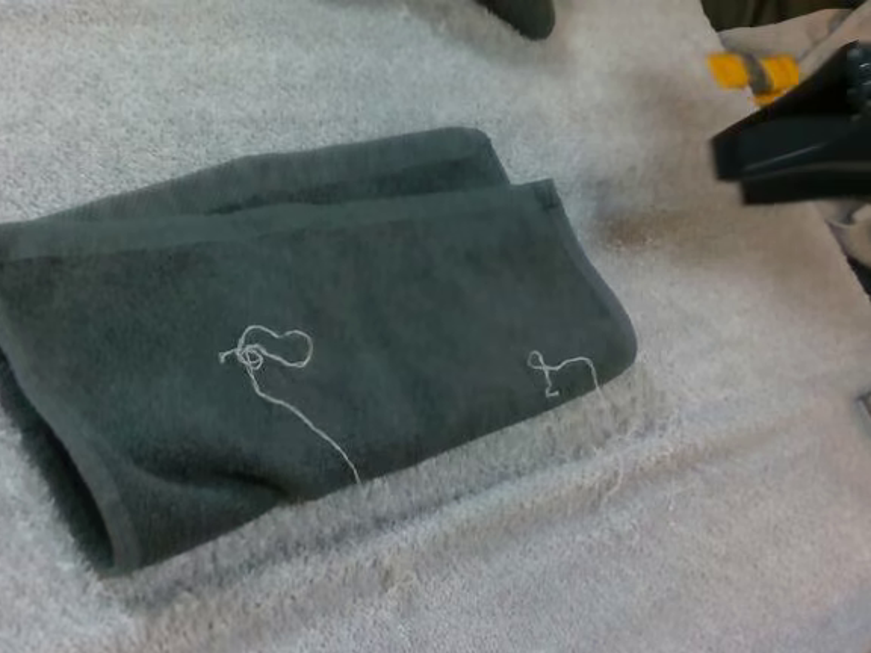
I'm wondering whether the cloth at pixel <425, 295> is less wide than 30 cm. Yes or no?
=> yes
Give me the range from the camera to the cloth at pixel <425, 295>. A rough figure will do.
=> 38 cm
